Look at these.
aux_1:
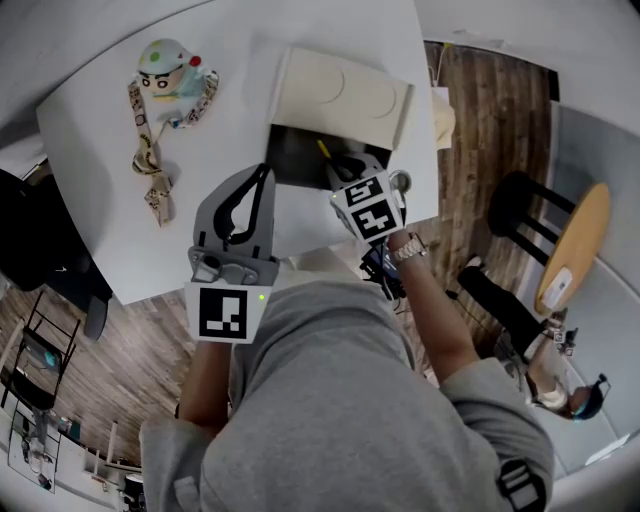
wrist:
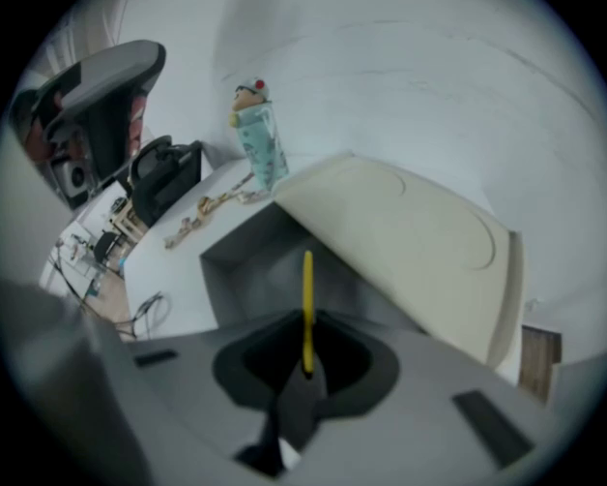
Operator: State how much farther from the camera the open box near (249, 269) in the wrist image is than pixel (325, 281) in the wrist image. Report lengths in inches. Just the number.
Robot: 1.1
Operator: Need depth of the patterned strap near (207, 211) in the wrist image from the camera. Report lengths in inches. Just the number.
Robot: 12.3
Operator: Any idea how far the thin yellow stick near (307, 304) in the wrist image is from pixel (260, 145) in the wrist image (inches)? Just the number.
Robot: 10.4
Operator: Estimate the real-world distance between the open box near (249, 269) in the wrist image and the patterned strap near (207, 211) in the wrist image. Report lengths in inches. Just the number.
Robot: 9.2
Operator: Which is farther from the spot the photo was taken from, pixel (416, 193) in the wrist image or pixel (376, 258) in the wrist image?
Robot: pixel (416, 193) in the wrist image
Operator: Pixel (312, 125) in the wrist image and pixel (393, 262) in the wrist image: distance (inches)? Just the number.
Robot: 15.9
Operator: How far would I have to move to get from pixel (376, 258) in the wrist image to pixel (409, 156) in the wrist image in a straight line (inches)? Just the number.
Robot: 13.2
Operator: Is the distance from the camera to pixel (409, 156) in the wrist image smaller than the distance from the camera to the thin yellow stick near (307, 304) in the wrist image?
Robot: No.
